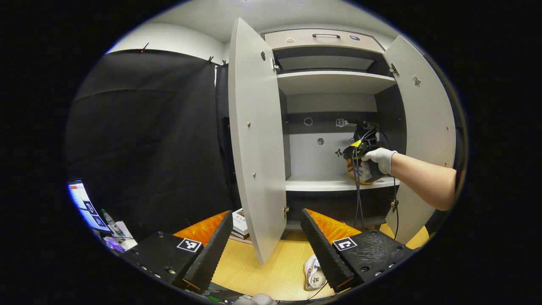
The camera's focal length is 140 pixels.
I want to know how far the grey shoe cabinet seen at (334, 80) is from the camera. Roughly is fine.
about 40 cm
Estimate depth: the shelf seen at (318, 184). Roughly is fine.
about 44 cm
Depth to the spot at (369, 102), please. Roughly is fine.
about 52 cm
Checking: how far is the spot at (270, 89) from my camera right now? Roughly is fine.
about 33 cm
